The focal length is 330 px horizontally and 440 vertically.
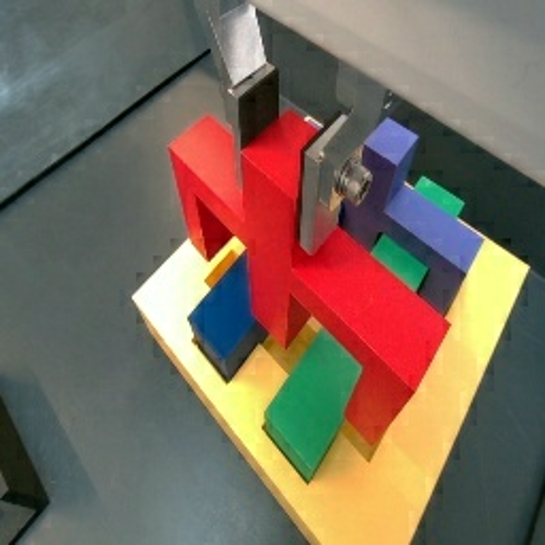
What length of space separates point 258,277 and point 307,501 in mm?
108

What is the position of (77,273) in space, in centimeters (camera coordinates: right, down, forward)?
(-19.8, 0.1, 34.6)

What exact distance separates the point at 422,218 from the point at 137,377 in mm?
256

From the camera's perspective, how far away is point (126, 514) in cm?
25.1

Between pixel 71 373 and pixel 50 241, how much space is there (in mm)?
132

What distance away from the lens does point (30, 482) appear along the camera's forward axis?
248 mm

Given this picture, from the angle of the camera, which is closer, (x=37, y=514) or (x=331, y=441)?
(x=331, y=441)

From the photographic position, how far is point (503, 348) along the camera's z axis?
0.977 ft

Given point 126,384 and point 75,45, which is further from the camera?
point 75,45

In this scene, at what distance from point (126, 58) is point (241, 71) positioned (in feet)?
1.327

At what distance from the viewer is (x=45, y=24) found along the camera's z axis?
0.410m

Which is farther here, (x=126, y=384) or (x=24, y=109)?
(x=24, y=109)

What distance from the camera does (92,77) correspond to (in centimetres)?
43.3

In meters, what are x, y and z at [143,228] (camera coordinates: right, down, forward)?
(-0.137, -0.036, 0.369)

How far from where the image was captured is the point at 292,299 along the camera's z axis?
0.582 feet

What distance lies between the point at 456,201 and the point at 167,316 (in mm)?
241

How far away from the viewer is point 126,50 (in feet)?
1.488

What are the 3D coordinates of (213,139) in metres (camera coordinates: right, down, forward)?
(-0.031, -0.059, 0.196)

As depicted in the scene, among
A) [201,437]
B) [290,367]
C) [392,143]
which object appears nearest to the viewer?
[392,143]

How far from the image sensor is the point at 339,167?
11.2cm

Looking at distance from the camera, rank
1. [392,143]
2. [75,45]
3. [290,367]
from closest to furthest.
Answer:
[392,143], [290,367], [75,45]

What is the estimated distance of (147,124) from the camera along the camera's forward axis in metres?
0.448

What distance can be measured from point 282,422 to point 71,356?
0.223 m
